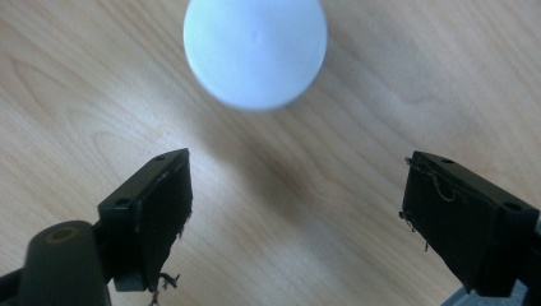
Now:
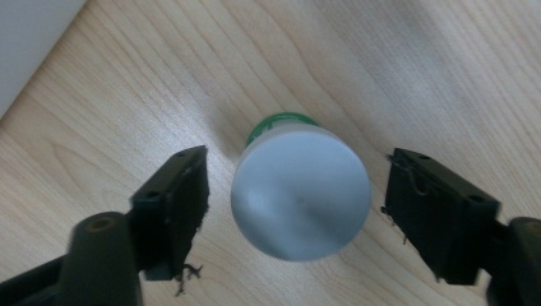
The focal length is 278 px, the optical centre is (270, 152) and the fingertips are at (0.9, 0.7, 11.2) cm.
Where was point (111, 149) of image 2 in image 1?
[77, 64]
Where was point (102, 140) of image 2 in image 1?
[67, 54]
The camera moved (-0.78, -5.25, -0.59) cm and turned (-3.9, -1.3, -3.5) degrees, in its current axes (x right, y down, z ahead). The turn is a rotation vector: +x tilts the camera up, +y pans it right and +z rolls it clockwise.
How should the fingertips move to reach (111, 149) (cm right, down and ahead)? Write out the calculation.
Match in image 1: (77, 64)
Lens distortion: small
With the camera's turn undone = (77, 64) rotated by (3.9, 1.3, 3.5) degrees = (88, 33)
Shift in y = 33 - 149 = -116 px
Pixels from centre = 33 - 152 = -119 px
Depth = (focal length · move down - pixels from centre · move ahead) / shift = (278 · (-5.25) - (-119) · (-0.59)) / (-116) = (-1459.5 - 70.21) / (-116) = -1529.71 / (-116) = 13.2 cm
Right of the camera = (x - centre x) · depth / focal length = (111 - 270) · 13.2 / 278 = -7.5 cm
Down from the camera = (y - centre y) · depth / focal length = (149 - 152) · 13.2 / 278 = -0.1 cm
From the fingertips = (right, down, depth) - fingertips = (-7.5, -0.1, 13.2) - (0.9, 0.7, 11.2) = (-8.4, -0.8, 2.0) cm
Between the fingers? no
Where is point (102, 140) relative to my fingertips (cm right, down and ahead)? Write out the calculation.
Match in image 1: (67, 54)
Lens distortion: small
With the camera's turn undone = (67, 54) rotated by (3.9, 1.3, 3.5) degrees = (78, 22)
Shift in y = 22 - 140 = -118 px
Pixels from centre = 22 - 152 = -130 px
Depth = (focal length · move down - pixels from centre · move ahead) / shift = (278 · (-5.25) - (-130) · (-0.59)) / (-118) = (-1459.5 - 76.7) / (-118) = -1536.2 / (-118) = 13.0 cm
Right of the camera = (x - centre x) · depth / focal length = (102 - 270) · 13.0 / 278 = -7.9 cm
Down from the camera = (y - centre y) · depth / focal length = (140 - 152) · 13.0 / 278 = -0.6 cm
From the fingertips = (right, down, depth) - fingertips = (-7.9, -0.6, 13.0) - (0.9, 0.7, 11.2) = (-8.8, -1.3, 1.8) cm
Between the fingers? no
